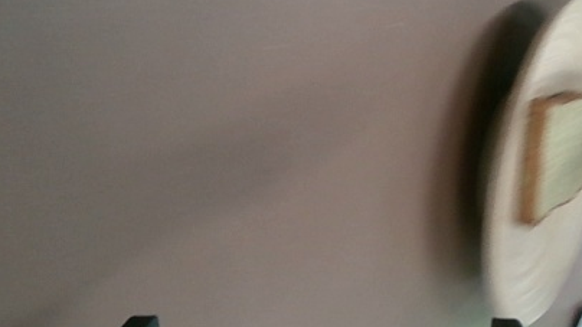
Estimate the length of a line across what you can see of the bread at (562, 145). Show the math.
Real span ≈ 11.0 cm
Edges: (554, 208), (570, 91)
Span in pixels = sqrt((570 - 554)^2 + (208 - 91)^2) = 118 px
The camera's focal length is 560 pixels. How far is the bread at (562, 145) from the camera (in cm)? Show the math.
Depth = focal length * real span / span in pixels = 560 * 11.0 / 118 = 52.2 cm
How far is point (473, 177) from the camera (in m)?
0.443
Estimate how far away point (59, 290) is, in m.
0.181
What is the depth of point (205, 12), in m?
0.209
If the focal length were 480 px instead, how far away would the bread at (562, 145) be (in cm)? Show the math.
Depth = focal length * real span / span in pixels = 480 * 11.0 / 118 = 44.7 cm
